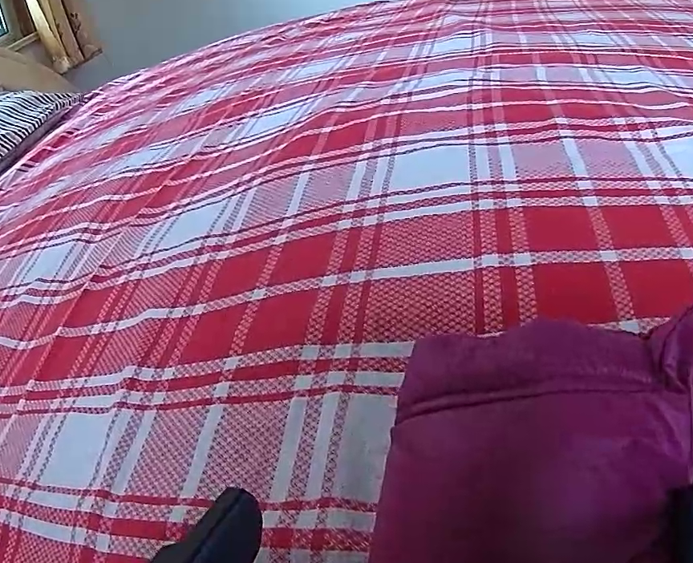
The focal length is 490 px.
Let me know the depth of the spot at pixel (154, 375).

Approx. 8.5 inches

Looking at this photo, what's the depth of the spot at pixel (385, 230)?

Approx. 9.5 inches

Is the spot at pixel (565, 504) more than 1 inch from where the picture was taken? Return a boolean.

True

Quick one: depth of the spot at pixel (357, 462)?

Approx. 6.0 inches

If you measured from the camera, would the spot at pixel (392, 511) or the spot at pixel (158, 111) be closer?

The spot at pixel (392, 511)

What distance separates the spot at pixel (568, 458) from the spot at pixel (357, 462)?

Approx. 3.3 inches

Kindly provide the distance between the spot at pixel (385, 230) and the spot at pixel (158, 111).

Approx. 21.0 inches

